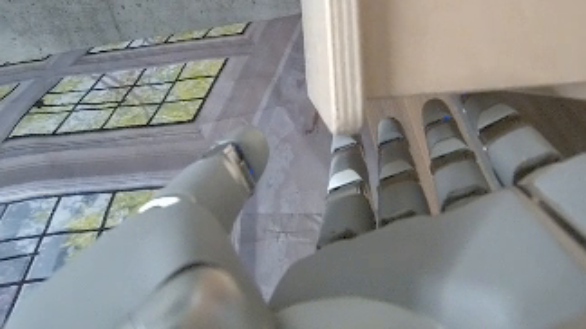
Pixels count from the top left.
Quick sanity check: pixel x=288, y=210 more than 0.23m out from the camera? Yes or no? Yes.
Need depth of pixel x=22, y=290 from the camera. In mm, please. 494mm.
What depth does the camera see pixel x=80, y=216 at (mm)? 548mm.
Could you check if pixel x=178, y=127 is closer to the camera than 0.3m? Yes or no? No.
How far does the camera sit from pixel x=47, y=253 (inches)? 20.4in.
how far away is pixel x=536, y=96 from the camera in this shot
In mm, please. 183mm.
